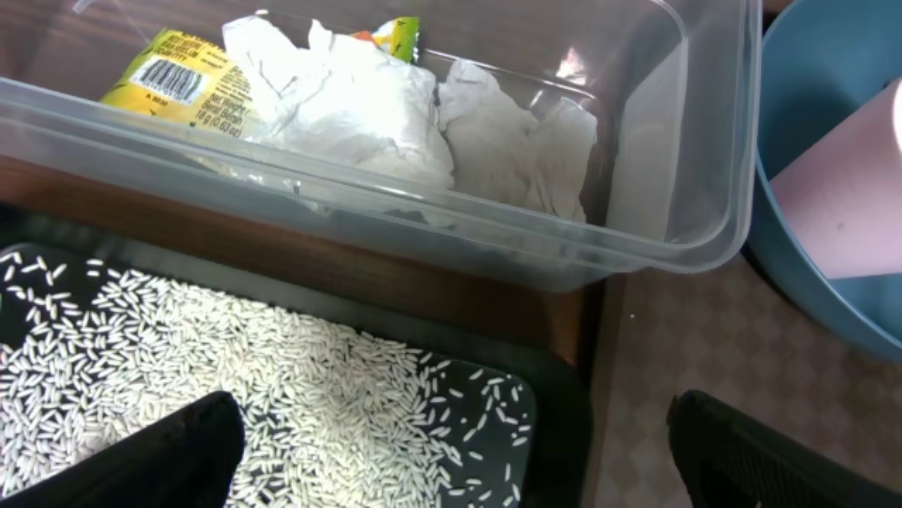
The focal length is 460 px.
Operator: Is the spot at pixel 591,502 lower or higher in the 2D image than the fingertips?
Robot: lower
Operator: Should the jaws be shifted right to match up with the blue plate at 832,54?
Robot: yep
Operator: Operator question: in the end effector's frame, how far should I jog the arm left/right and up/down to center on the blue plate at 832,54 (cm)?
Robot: 21.1cm to the right, then 6.1cm up
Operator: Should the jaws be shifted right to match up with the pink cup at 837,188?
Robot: yep
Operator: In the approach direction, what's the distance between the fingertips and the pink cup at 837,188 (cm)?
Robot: 9.9cm
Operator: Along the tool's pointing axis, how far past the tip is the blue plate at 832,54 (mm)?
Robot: 206mm
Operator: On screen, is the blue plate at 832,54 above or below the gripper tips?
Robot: above
